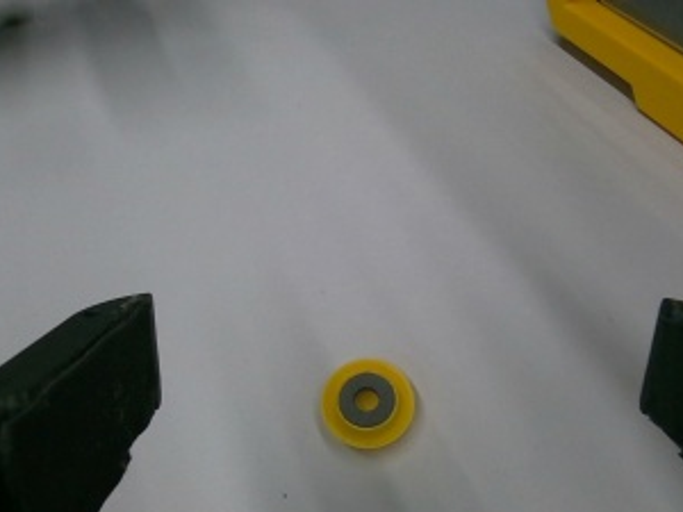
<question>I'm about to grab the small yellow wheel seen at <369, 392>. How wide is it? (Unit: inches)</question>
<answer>About 1.2 inches across.</answer>
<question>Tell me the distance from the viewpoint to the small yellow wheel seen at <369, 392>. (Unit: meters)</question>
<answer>Maybe 0.163 meters.</answer>
